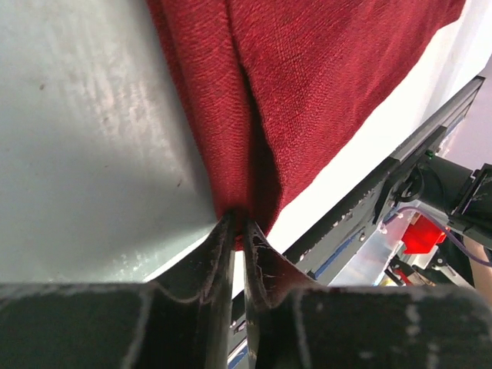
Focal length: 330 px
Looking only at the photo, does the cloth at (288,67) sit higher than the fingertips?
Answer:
yes
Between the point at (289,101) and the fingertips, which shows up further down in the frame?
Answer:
the fingertips
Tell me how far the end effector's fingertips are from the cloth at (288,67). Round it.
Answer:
about 3 inches
